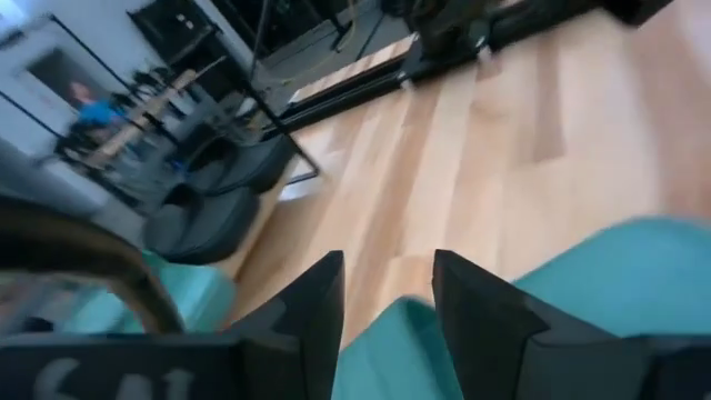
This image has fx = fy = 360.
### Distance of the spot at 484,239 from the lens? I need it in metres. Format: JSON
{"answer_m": 0.26}

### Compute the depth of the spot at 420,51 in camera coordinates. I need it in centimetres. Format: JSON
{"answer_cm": 51}

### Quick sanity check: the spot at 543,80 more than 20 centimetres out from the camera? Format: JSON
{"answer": true}

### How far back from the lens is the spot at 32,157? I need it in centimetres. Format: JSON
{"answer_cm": 330}

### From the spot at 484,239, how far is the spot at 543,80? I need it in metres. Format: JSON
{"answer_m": 0.19}

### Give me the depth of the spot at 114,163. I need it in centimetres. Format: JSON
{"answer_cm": 315}

